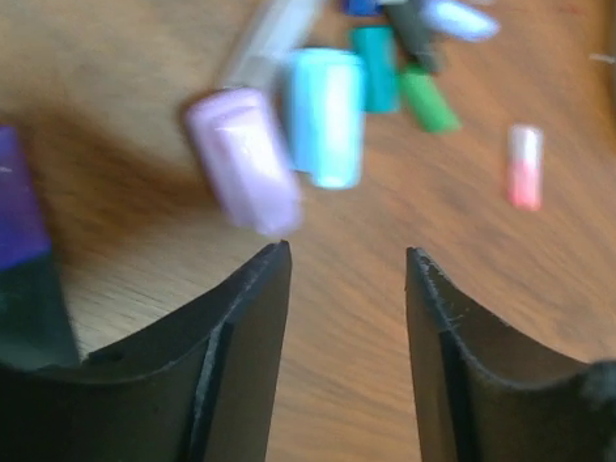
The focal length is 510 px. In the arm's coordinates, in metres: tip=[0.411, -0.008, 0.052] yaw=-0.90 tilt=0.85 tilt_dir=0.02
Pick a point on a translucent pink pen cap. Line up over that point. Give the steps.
Translucent pink pen cap: pixel (233, 128)
Where the gripper would land: (283, 221)
Offset right in the image ≈ -0.023 m
Offset up in the image ≈ 0.036 m
Image right, in the arm's axes = (cos(yaw), sin(yaw)) = (cos(-0.90), sin(-0.90)) = (0.622, -0.783)
Image up, in the arm's axes = (-sin(yaw), cos(yaw)) = (0.783, 0.622)
Move = offset right × image right + offset up × image up = -0.023 × (0.622, -0.783) + 0.036 × (0.783, 0.622) = (0.014, 0.040) m
Target = tip + move = (0.411, -0.008) + (0.014, 0.040) = (0.425, 0.032) m
Length of the move = √(0.014² + 0.040²) = 0.042 m
Lined up before moving (within 0.02 m)? 0.042 ≥ 0.02, so no
